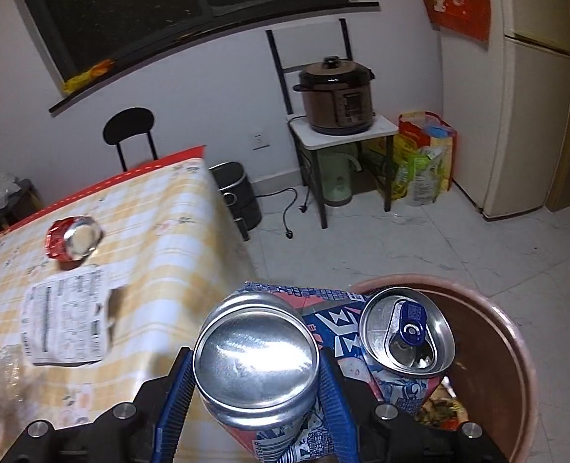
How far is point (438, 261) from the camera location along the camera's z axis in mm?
1140

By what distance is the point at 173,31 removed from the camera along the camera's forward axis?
1123 mm

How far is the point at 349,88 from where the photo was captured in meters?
0.976

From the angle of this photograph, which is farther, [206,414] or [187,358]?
[206,414]

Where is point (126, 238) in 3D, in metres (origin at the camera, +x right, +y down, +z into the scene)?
(-0.232, 0.005, 0.408)

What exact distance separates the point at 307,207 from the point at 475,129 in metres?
0.923

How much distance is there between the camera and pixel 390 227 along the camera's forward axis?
1332 mm

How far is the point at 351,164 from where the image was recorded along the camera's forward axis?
4.647ft

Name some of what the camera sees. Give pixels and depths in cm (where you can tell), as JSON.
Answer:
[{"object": "brown bin", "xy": [517, 371]}, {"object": "crushed blue can", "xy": [279, 366], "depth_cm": 10.3}]

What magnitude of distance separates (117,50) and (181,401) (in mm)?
1559

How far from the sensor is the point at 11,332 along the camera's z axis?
12.60 inches

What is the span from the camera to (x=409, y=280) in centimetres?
29.8

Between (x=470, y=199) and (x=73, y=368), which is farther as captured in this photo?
(x=470, y=199)

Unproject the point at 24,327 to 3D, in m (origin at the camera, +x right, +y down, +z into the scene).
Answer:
(-0.329, 0.109, 0.268)

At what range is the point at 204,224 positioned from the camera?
1.245 feet

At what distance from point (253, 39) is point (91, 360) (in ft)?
4.362

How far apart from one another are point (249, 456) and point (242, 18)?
1503 mm

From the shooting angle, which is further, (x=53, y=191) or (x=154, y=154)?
(x=53, y=191)
